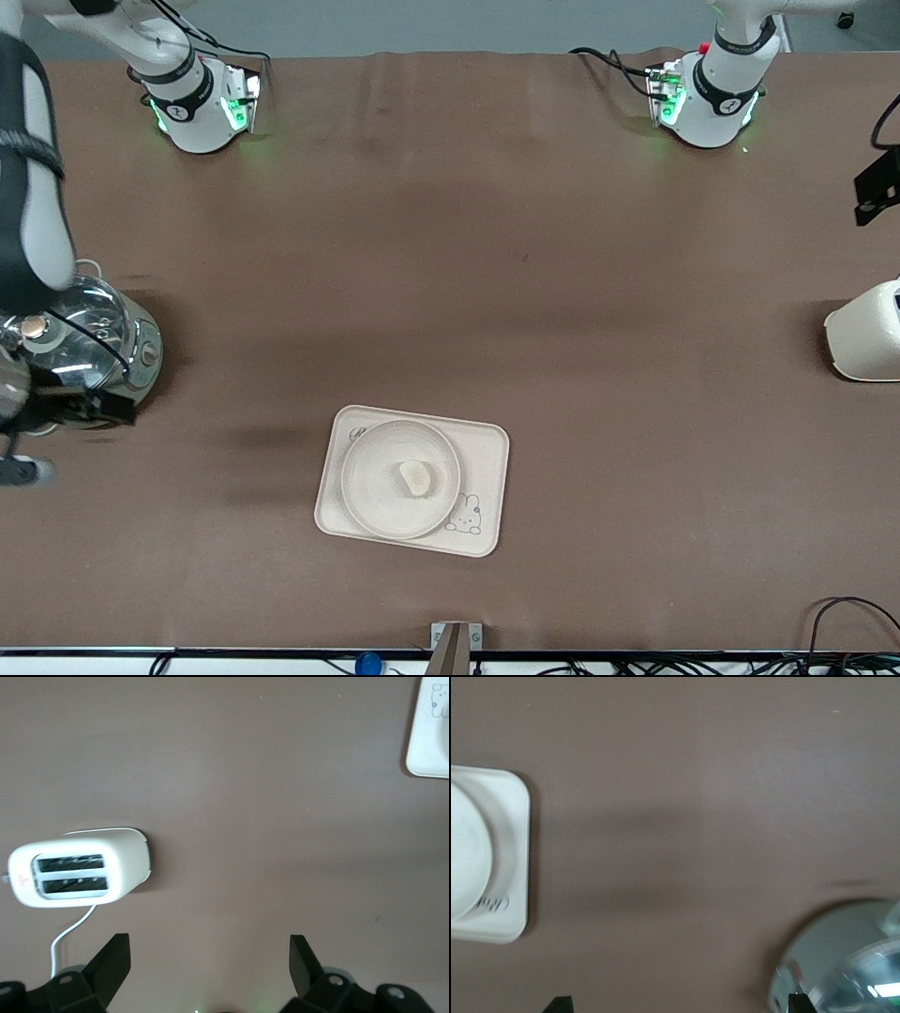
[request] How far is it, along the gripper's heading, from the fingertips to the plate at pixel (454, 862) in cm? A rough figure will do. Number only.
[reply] 31
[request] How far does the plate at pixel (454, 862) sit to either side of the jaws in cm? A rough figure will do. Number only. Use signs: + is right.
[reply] -31
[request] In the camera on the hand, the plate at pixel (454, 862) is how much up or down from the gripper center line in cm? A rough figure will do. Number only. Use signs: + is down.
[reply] -3
